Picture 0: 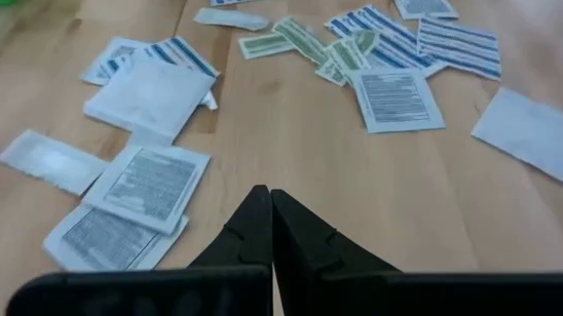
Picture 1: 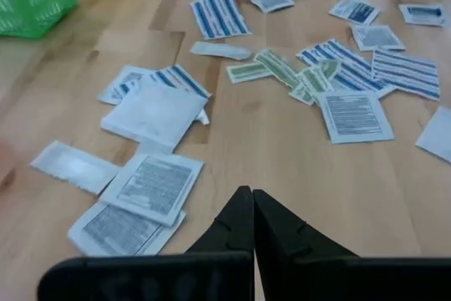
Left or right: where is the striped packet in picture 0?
right
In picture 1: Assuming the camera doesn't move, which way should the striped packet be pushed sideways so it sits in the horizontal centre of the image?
left
